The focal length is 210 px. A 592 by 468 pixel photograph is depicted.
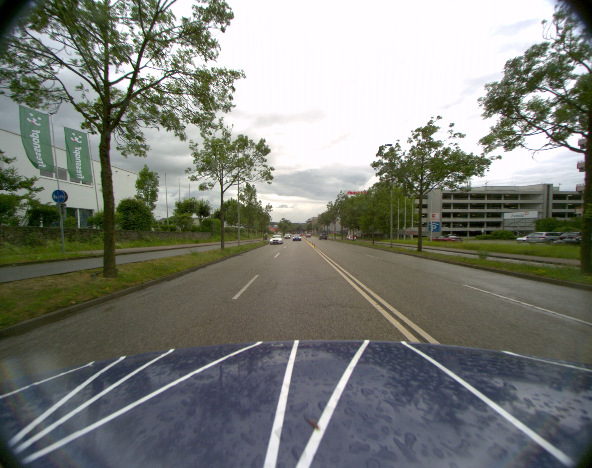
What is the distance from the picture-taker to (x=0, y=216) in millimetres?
10979

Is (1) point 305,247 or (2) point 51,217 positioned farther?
(1) point 305,247

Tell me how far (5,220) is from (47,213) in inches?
85.2

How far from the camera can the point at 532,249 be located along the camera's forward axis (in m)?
15.6

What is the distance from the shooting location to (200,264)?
36.0 ft

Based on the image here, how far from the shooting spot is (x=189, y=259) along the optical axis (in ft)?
36.8

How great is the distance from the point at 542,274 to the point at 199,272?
45.1ft

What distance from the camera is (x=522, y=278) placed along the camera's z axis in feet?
24.7

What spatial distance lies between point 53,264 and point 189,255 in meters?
5.21

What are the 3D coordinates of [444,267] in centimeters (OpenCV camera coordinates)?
(771, 161, 1088)

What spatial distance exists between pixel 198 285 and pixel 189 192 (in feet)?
106

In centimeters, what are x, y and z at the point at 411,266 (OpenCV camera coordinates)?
(592, 156, 1074)

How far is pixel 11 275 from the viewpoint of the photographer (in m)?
6.54

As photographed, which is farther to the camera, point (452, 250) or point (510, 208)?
point (510, 208)

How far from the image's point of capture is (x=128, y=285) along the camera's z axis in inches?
250

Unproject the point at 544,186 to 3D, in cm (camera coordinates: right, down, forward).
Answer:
(7870, -1577, 6608)

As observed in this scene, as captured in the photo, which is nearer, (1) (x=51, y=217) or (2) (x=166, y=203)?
(1) (x=51, y=217)

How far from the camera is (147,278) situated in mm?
7311

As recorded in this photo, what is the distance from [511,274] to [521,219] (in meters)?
59.8

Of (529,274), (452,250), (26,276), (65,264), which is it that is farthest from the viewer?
(452,250)

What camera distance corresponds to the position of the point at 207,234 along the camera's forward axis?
3259cm

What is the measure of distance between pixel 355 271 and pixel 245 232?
55486mm

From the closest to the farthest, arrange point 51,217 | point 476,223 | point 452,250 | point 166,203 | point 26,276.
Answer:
1. point 26,276
2. point 51,217
3. point 452,250
4. point 166,203
5. point 476,223
